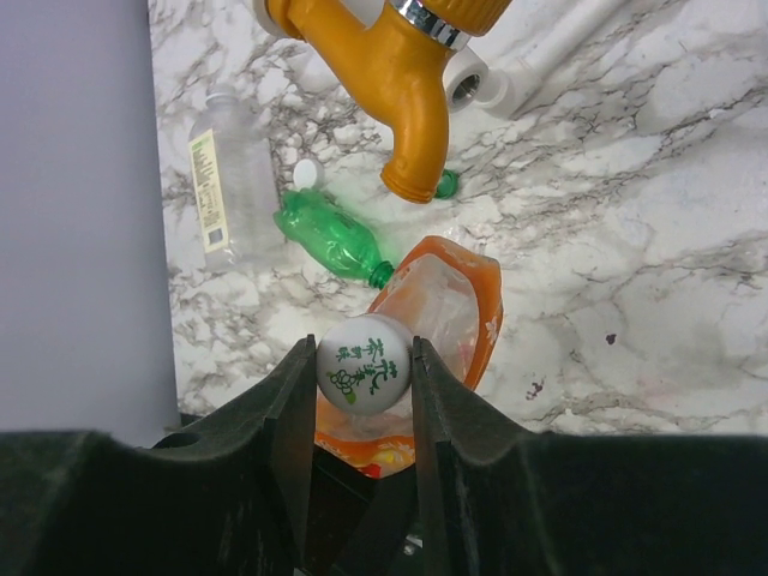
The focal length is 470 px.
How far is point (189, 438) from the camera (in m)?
0.076
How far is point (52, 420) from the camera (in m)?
0.649
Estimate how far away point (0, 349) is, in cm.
60.5
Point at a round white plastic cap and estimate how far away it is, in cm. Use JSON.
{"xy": [363, 369], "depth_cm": 13.8}
